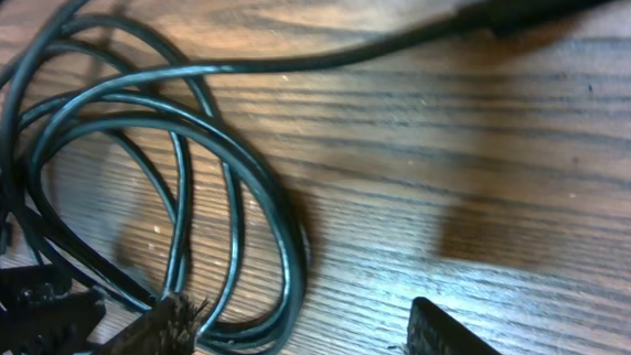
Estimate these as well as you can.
**Question:** In this picture, how far from the camera is the spot at 476,65, in cm? Reply in plain English.
**Answer:** It's about 9.2 centimeters away.

**Question:** Estimate the real-world distance between the spot at 526,206 and the spot at 280,277. I need it in cm. Reply in plain English.
**Answer:** Roughly 8.6 centimeters in a straight line.

**Question:** Roughly how far is the spot at 65,108 from the spot at 227,259 in the actual scene, in cm? Reply in plain English.
**Answer:** It's about 9.1 centimeters.

**Question:** depth of the spot at 526,206
I need it in cm. Reply in plain English.
**Answer:** It's roughly 9.7 centimeters from the lens.

**Question:** In the actual world, the spot at 153,202 is how far from the spot at 476,65, in cm? Reply in plain English.
**Answer:** Close to 13.1 centimeters.

